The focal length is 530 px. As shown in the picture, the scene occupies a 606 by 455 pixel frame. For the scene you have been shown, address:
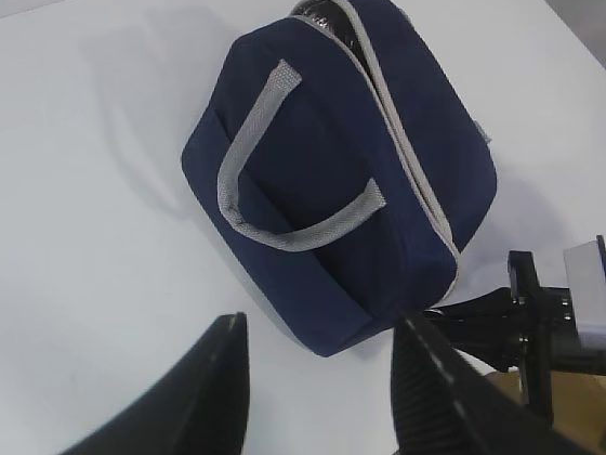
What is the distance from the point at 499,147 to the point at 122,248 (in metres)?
0.450

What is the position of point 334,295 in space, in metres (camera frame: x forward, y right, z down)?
(0.409, 0.025, 0.052)

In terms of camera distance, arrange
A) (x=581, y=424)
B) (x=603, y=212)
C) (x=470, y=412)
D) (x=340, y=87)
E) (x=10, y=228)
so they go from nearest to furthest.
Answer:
(x=470, y=412), (x=340, y=87), (x=10, y=228), (x=603, y=212), (x=581, y=424)

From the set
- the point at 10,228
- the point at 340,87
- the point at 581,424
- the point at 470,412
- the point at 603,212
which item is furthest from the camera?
the point at 581,424

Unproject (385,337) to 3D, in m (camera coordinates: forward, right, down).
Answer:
(0.524, 0.081, 0.108)

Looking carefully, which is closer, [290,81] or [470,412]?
[470,412]

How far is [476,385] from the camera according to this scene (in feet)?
0.285

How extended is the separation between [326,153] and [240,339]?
263 millimetres

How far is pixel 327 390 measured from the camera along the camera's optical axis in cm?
49.2

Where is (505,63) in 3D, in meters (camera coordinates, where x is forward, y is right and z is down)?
(0.705, 0.271, -0.219)

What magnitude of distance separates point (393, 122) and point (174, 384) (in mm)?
308

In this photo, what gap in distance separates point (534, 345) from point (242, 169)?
244mm

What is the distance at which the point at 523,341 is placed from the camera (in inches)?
15.19

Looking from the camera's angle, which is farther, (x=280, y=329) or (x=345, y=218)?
(x=280, y=329)

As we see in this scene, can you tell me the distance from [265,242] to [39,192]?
0.771 feet

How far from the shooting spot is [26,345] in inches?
17.58

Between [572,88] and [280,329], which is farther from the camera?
[572,88]

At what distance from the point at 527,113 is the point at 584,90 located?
0.370ft

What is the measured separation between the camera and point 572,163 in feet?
2.193

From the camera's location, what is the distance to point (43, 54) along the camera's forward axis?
1.787 ft

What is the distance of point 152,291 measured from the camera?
48.5cm

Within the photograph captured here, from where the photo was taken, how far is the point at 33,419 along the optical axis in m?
0.429

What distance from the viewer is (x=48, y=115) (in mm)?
522
